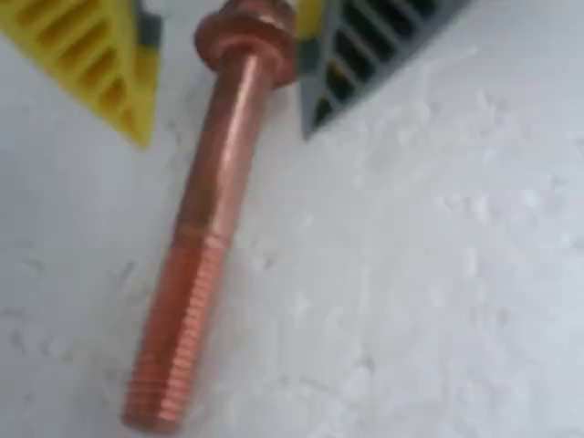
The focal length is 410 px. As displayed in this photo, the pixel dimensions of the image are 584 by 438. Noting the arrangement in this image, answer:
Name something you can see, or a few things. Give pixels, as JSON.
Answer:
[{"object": "copper bolt", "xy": [214, 229]}]

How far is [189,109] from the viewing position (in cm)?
13.5
